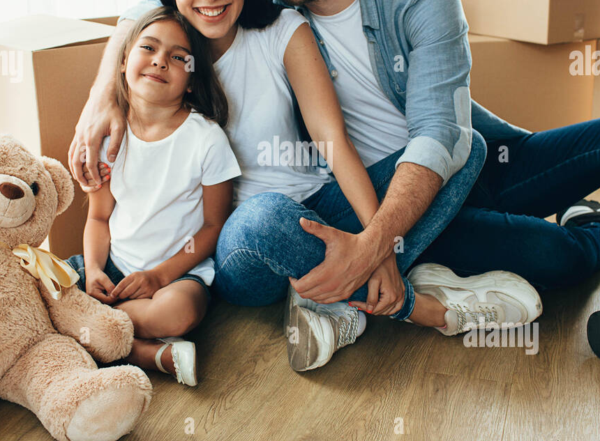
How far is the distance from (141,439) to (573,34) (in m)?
1.68

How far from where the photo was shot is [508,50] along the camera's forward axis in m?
2.14

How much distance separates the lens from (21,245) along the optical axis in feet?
3.80

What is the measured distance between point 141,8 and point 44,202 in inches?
17.4

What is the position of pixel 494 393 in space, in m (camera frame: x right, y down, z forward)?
(0.30, 0.27, 1.18)

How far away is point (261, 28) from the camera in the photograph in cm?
135

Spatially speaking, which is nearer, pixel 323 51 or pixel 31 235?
pixel 31 235

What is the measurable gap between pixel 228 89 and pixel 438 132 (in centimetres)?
39

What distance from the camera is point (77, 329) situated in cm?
119

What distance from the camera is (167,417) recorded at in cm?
113

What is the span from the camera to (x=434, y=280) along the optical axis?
1.36 metres

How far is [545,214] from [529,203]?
0.06m

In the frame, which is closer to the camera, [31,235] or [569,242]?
[31,235]

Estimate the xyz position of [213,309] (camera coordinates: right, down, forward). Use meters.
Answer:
(-0.17, 0.17, 1.47)

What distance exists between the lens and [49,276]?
1.16m

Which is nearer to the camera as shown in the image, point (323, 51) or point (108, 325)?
point (108, 325)

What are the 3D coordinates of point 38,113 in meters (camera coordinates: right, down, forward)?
(-0.49, -0.20, 1.41)

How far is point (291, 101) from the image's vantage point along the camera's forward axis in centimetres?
138

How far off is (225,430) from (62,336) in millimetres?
291

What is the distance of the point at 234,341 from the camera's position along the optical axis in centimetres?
135

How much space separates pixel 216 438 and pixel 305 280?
28 centimetres
